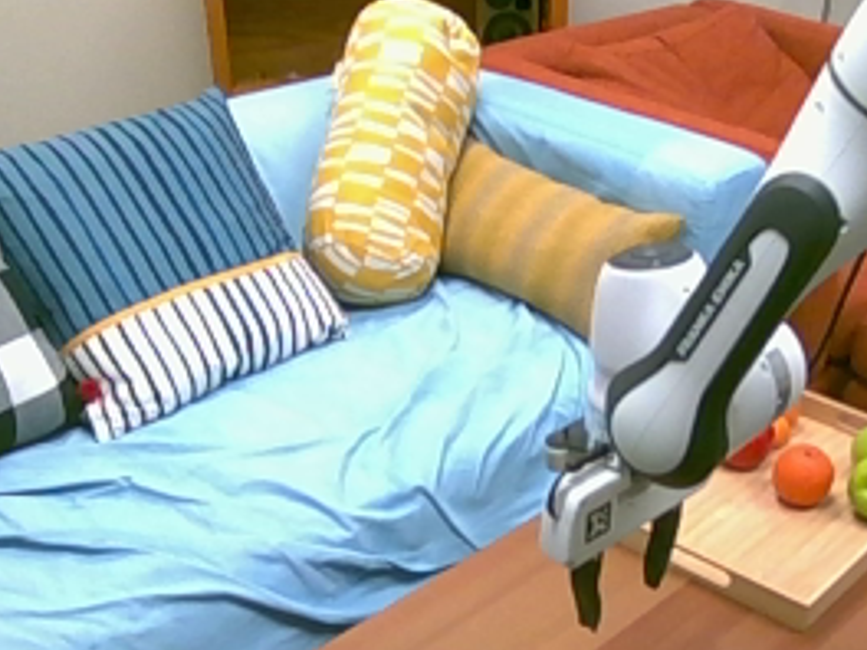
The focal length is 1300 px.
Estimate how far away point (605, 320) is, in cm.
102.4
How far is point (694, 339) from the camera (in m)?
0.890
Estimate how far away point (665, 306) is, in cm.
100.4
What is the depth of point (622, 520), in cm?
112.4
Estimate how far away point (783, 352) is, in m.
0.990
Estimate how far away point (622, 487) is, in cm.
110.7
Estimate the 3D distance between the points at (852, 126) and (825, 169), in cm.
3.0
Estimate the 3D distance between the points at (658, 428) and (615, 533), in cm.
21.5
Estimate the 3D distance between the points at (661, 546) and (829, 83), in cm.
49.9
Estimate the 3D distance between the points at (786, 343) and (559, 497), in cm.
22.0
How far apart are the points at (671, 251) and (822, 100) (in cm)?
21.7
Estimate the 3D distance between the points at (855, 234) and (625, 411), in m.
0.203
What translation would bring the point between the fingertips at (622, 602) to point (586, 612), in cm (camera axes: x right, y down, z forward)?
-3.5, 0.7, -3.7
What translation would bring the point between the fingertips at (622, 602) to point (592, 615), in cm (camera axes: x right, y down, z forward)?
-2.9, 0.9, -4.2
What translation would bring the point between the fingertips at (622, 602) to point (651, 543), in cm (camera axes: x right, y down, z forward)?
2.8, -5.5, -0.1
